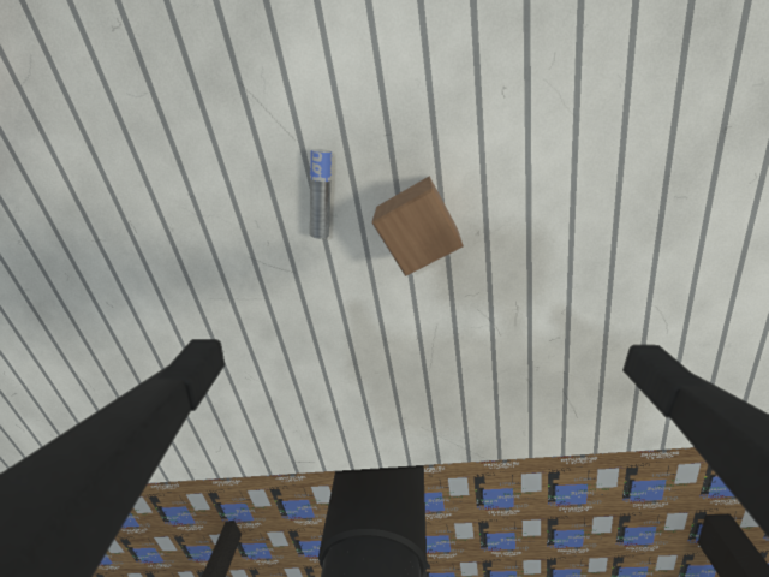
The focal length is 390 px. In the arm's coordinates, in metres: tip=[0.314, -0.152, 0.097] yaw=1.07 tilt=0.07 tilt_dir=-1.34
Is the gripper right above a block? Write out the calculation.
Block: pixel (417, 227)
Going straight down, the gripper lands at: (418, 242)
Offset right in the picture ≈ -0.001 m
Offset up in the picture ≈ 0.006 m
Picture right, in the arm's axes = (cos(yaw), sin(yaw)) = (cos(1.07), sin(1.07)) = (0.480, 0.877)
Picture up, in the arm's axes = (-sin(yaw), cos(yaw)) = (-0.877, 0.480)
Move = offset right · picture right + offset up · picture up = -0.001 · (0.480, 0.877) + 0.006 · (-0.877, 0.480) = (-0.006, 0.002) m
Target = tip + move = (0.314, -0.152) + (-0.006, 0.002) = (0.308, -0.150) m
Length of the move = √((-0.006)² + 0.002²) = 0.006 m
Lined up (within 0.02 m)? 0.006 < 0.02, so yes
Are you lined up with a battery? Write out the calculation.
Battery: pixel (320, 192)
Going straight down, the gripper lands at: (418, 242)
Offset right in the picture ≈ -0.049 m
Offset up in the picture ≈ 0.017 m
Picture right, in the arm's axes = (cos(yaw), sin(yaw)) = (cos(1.07), sin(1.07)) = (0.480, 0.877)
Picture up, in the arm's axes = (-sin(yaw), cos(yaw)) = (-0.877, 0.480)
Move = offset right · picture right + offset up · picture up = -0.049 · (0.480, 0.877) + 0.017 · (-0.877, 0.480) = (-0.038, -0.035) m
Target = tip + move = (0.314, -0.152) + (-0.038, -0.035) = (0.276, -0.187) m
Length of the move = √((-0.038)² + (-0.035)²) = 0.052 m
Lined up (within 0.02 m)? 0.052 ≥ 0.02, so no
